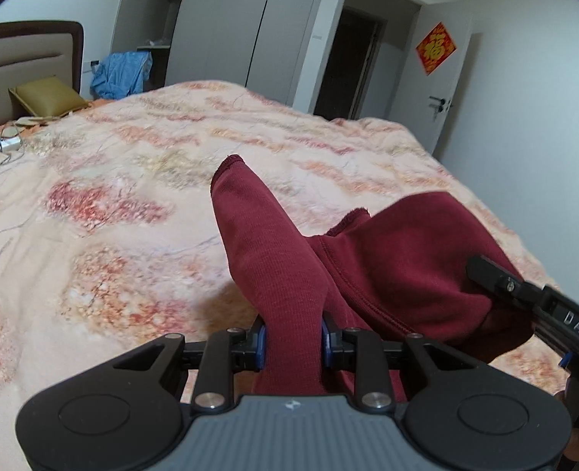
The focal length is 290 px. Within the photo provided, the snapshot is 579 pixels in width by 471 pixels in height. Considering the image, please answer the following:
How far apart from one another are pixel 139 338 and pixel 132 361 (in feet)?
0.541

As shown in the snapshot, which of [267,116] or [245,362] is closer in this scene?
[245,362]

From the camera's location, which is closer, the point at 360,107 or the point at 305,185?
the point at 305,185

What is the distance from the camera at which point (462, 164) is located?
6.807 feet

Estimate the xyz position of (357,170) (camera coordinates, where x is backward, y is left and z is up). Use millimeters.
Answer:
(-765, -189, 182)

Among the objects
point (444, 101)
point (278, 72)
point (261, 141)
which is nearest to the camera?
point (261, 141)

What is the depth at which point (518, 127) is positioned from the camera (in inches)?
56.41

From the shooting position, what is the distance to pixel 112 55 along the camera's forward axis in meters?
1.708

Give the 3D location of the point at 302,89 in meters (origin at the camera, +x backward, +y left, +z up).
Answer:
(-2.499, -0.125, 1.416)

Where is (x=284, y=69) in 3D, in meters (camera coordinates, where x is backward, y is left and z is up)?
(-2.373, 0.048, 1.582)

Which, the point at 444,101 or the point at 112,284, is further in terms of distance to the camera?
the point at 444,101

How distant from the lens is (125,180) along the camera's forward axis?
43.5cm

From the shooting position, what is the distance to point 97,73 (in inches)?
66.61

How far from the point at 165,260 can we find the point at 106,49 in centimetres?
262.4

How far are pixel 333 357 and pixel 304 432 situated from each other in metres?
0.055

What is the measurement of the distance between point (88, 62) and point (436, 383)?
2.669m

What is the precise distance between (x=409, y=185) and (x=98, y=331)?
78.3cm

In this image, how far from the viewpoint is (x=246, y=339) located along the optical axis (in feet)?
0.348

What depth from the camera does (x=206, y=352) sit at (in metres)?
0.085

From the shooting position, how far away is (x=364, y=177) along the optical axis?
2.368 ft

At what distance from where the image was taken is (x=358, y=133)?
130.3 centimetres

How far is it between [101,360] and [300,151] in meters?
0.743

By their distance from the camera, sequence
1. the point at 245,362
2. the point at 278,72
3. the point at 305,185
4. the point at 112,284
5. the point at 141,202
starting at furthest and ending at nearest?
1. the point at 278,72
2. the point at 305,185
3. the point at 141,202
4. the point at 112,284
5. the point at 245,362
